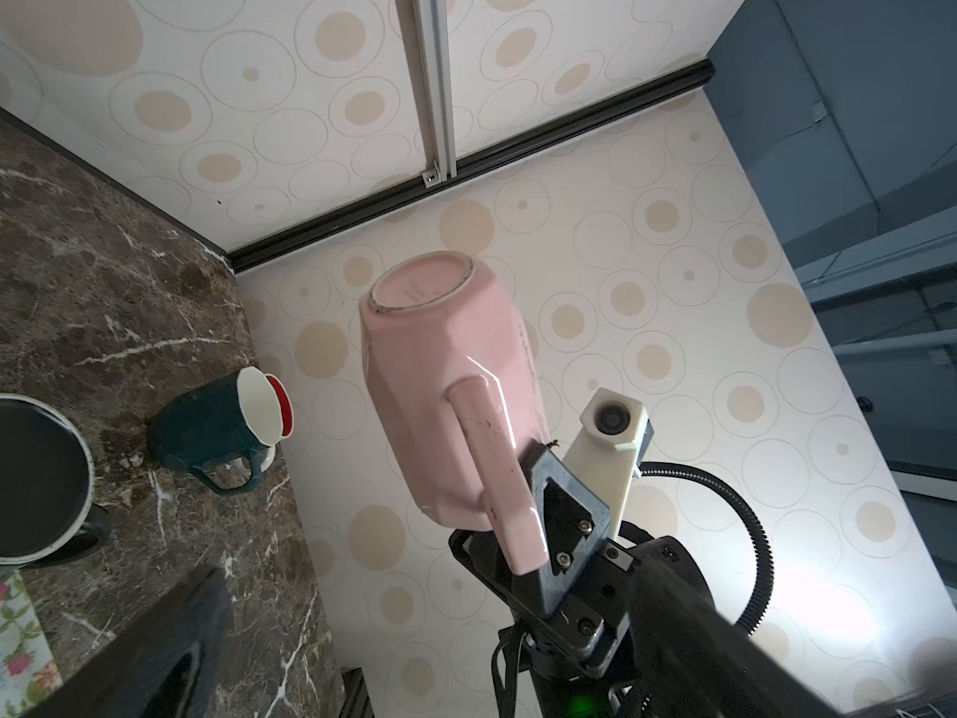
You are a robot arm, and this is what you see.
[request] Measure how far the mug near [224, 420] is from the gripper's fingertips.
[reply] 36.4cm
[request] Measure how far the handle near [514, 517] is from the gripper's fingertips.
[reply] 6.4cm
